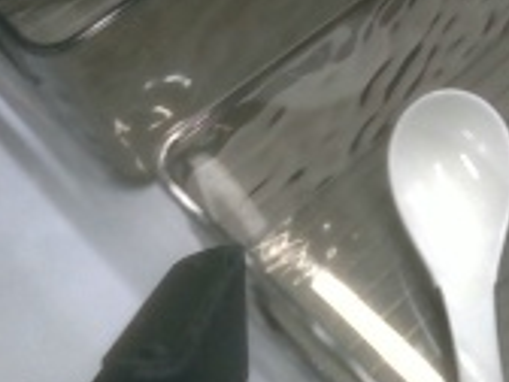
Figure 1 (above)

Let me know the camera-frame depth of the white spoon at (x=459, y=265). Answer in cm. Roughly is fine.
20 centimetres
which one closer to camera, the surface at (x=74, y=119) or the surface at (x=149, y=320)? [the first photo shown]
the surface at (x=149, y=320)
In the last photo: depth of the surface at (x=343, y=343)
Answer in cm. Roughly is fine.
21 centimetres
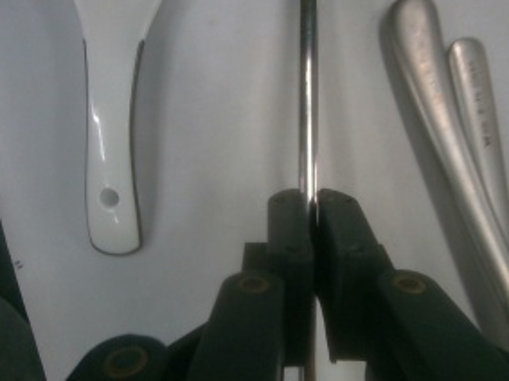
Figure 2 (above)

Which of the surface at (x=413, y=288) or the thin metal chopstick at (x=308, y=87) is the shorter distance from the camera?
the surface at (x=413, y=288)
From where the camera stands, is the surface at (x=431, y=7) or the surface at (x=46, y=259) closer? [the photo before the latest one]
the surface at (x=431, y=7)
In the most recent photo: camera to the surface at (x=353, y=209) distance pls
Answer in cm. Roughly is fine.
8 centimetres
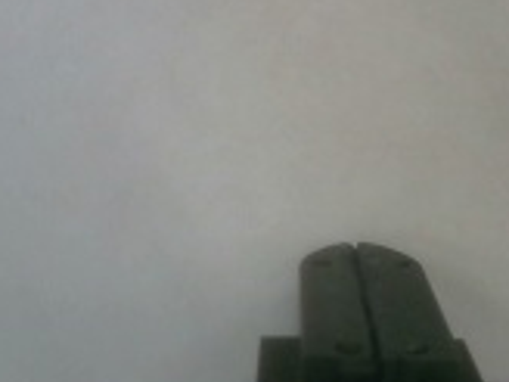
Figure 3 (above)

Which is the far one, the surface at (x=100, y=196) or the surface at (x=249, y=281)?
the surface at (x=100, y=196)
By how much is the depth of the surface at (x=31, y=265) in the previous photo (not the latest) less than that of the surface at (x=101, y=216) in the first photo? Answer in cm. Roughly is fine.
11 centimetres
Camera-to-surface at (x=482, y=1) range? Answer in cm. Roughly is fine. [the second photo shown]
13 centimetres
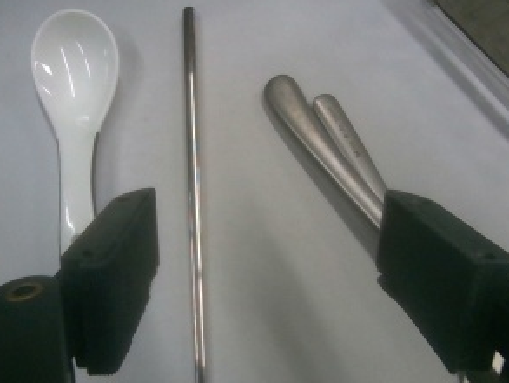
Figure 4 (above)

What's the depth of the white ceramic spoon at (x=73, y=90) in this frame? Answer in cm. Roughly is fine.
17 centimetres
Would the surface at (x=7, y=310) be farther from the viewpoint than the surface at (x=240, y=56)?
nope
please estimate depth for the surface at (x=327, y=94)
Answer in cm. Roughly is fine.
19 centimetres
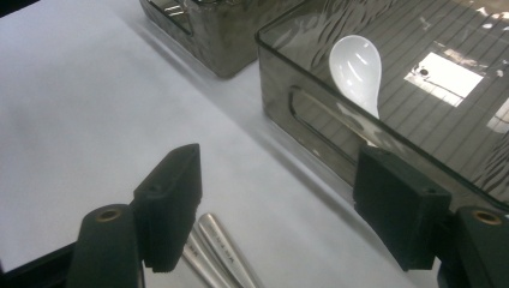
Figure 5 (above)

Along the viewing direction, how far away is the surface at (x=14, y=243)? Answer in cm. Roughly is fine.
18 centimetres
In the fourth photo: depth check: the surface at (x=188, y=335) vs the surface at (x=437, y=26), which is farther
the surface at (x=437, y=26)
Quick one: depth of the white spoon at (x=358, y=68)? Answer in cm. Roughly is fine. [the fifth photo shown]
21 centimetres
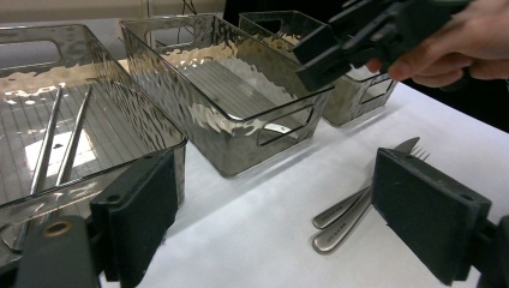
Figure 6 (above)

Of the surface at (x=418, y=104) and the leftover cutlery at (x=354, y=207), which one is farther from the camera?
the surface at (x=418, y=104)
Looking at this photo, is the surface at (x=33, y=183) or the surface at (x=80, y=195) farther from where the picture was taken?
the surface at (x=33, y=183)
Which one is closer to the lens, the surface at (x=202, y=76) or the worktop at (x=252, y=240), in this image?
the worktop at (x=252, y=240)
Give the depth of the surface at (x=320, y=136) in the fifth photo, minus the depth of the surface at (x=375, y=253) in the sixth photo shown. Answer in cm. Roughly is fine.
-7 centimetres
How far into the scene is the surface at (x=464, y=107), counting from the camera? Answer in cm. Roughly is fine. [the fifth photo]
21 centimetres
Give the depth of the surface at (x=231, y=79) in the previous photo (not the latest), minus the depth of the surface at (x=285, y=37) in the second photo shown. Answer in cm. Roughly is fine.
11 centimetres
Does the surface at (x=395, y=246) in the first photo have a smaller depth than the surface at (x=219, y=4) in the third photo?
nope
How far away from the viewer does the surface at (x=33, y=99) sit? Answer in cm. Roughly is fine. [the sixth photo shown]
31 centimetres
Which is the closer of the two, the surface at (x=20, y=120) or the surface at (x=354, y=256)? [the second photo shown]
the surface at (x=354, y=256)
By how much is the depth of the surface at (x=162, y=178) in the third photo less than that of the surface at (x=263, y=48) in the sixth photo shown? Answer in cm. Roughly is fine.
26 centimetres
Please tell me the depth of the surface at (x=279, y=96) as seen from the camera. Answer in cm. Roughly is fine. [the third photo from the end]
19 centimetres
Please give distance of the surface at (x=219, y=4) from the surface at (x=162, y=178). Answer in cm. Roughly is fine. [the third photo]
3 centimetres
